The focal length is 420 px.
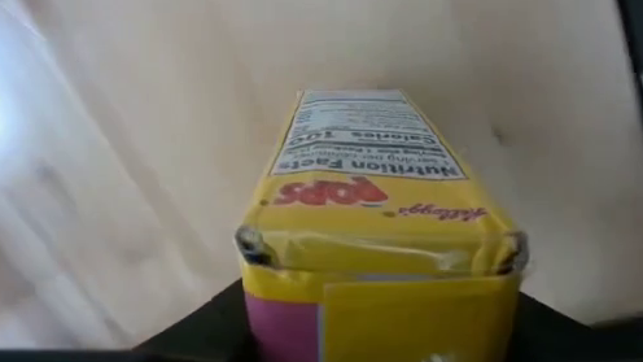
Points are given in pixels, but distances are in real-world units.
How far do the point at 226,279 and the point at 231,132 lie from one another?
0.09 metres

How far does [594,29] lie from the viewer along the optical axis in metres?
0.15

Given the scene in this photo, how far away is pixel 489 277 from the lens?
0.184ft

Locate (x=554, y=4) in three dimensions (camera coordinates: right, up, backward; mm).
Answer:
(85, 65, -154)

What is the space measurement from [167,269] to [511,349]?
0.703ft

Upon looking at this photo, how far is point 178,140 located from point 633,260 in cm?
21.8

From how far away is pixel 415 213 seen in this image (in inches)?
2.44

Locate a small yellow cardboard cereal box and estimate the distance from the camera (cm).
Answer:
[380,239], 5.6 cm

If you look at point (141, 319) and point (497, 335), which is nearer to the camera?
point (497, 335)

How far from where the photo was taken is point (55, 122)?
22.0 centimetres

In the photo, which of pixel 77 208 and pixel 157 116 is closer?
pixel 157 116

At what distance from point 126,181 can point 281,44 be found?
4.45 inches

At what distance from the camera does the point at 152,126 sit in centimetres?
20.9

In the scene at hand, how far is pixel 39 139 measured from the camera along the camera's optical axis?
227 mm

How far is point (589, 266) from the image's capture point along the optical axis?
0.614 feet

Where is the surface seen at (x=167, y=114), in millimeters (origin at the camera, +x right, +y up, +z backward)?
(-74, 32, -204)

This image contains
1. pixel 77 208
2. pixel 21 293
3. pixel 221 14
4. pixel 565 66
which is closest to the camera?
pixel 565 66

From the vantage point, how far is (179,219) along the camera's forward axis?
22.6cm
